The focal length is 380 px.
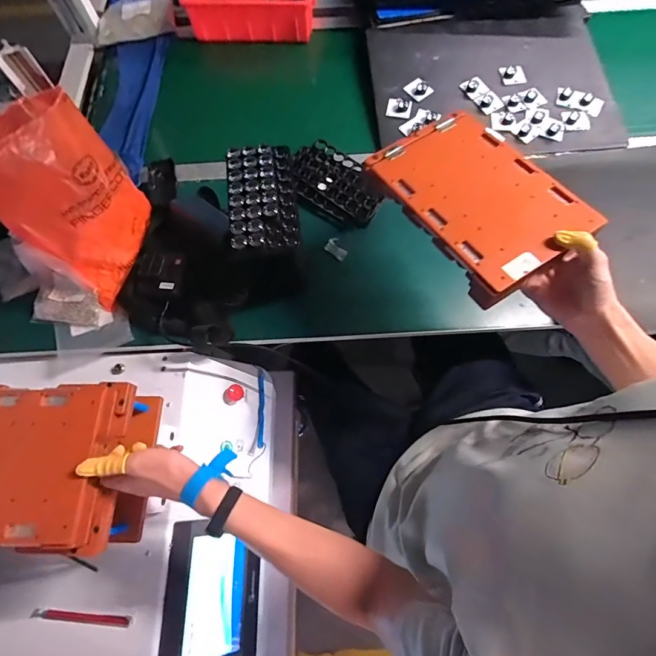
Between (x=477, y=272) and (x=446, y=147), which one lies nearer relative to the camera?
(x=477, y=272)

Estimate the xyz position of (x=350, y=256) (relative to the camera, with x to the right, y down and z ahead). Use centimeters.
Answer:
(4.0, -12.6, 67.8)

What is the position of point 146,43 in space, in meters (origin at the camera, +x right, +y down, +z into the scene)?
(-0.425, -0.664, 0.893)

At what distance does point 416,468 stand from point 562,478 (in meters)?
0.303

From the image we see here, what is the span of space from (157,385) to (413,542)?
449 mm

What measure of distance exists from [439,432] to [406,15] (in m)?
0.868

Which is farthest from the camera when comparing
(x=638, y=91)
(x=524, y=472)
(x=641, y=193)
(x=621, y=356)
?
(x=638, y=91)

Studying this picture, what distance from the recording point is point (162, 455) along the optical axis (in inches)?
17.01

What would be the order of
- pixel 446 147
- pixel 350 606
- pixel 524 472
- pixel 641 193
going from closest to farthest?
1. pixel 524 472
2. pixel 350 606
3. pixel 446 147
4. pixel 641 193

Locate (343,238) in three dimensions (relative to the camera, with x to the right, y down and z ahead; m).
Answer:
(0.028, -0.161, 0.691)

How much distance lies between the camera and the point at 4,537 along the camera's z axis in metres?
0.395

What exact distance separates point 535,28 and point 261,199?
736 mm

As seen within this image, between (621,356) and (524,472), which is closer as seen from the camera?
(524,472)

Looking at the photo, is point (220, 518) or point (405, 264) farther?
point (405, 264)

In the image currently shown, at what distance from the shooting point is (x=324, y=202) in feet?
2.310

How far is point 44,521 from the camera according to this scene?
39.8cm

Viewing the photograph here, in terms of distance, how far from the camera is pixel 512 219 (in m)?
0.438

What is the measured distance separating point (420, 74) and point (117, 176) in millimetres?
643

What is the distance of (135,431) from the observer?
1.668 feet

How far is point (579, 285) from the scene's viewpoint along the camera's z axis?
1.376ft

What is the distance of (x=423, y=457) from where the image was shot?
1.823 ft

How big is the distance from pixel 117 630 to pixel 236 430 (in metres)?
0.297

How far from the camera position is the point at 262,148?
58.5 cm
